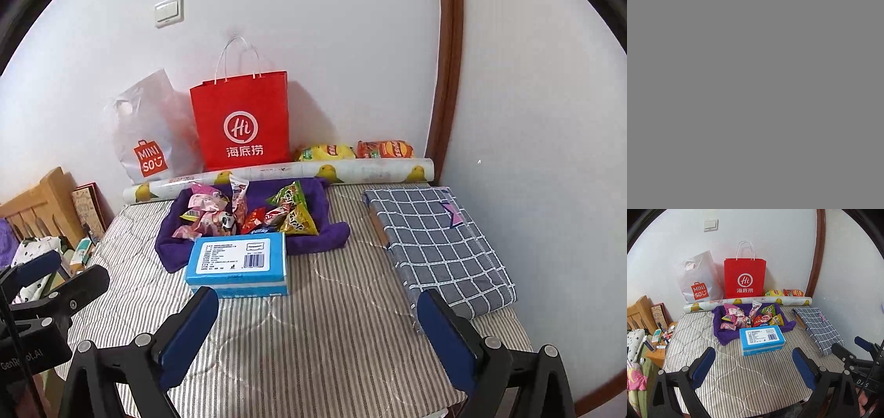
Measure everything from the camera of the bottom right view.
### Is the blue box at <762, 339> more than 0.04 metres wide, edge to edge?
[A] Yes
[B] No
[A]

